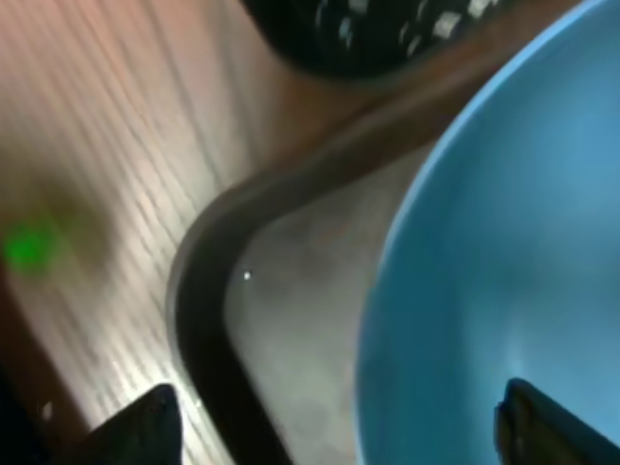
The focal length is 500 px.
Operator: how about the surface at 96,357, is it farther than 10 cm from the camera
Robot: Yes.
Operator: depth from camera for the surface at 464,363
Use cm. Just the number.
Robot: 14.0
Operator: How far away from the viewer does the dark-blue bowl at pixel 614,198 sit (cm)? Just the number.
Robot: 13.3
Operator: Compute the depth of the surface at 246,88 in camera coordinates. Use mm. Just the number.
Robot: 164
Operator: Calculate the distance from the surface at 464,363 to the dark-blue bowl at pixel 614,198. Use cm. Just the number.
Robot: 6.1
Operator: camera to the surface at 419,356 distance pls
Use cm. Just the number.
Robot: 12.9
